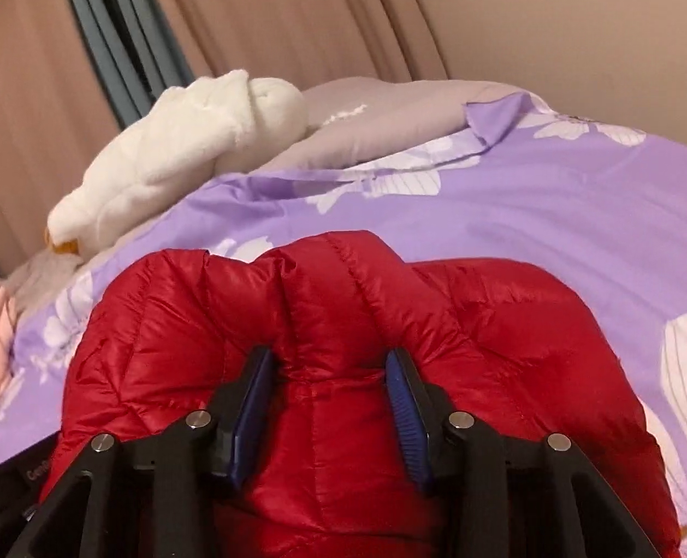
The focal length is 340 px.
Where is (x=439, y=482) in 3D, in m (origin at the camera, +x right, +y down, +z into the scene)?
(0.022, 0.046, 0.063)

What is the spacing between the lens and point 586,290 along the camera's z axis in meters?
0.138

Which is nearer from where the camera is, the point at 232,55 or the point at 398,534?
the point at 398,534

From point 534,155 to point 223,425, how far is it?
0.321 meters

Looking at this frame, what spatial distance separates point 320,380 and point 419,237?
0.150 meters

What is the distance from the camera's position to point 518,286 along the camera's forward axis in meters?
0.125

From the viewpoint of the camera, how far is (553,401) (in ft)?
0.288

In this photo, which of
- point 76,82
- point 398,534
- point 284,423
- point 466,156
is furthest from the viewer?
point 76,82

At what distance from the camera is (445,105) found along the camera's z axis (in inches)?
14.84

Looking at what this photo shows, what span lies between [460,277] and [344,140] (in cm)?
30.5

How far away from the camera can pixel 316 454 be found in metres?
0.088

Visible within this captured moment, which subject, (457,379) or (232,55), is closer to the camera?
(457,379)

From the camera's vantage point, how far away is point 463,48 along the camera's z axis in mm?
825

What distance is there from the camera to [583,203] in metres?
0.186

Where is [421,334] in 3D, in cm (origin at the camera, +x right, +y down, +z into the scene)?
(2.7, 2.0, 11.4)

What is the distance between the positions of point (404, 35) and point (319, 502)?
48.24 inches

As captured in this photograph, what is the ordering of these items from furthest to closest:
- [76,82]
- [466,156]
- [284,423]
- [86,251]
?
[76,82] > [86,251] > [466,156] > [284,423]

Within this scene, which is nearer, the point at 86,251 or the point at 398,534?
the point at 398,534

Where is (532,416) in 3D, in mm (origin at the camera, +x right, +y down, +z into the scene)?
(59, 43, 87)

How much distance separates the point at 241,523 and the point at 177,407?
0.159 feet

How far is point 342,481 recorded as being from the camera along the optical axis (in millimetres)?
80

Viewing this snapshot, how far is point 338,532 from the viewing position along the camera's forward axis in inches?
2.61

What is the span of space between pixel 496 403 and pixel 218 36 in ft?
4.159
